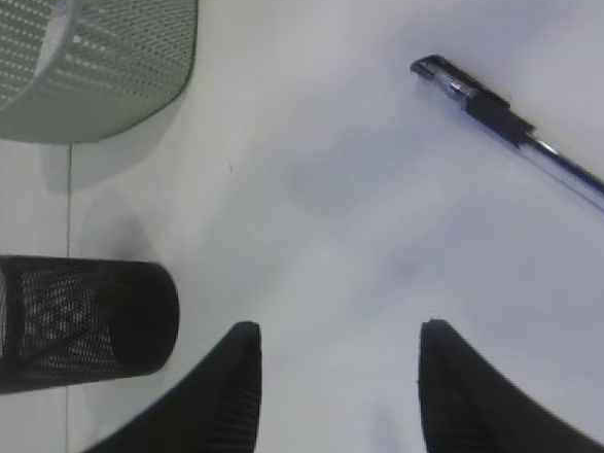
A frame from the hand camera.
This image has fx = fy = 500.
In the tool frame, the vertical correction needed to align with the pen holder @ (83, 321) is 87 mm down.
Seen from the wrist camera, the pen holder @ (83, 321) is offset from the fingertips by 146 mm left.
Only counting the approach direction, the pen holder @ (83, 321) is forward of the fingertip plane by 153 mm.
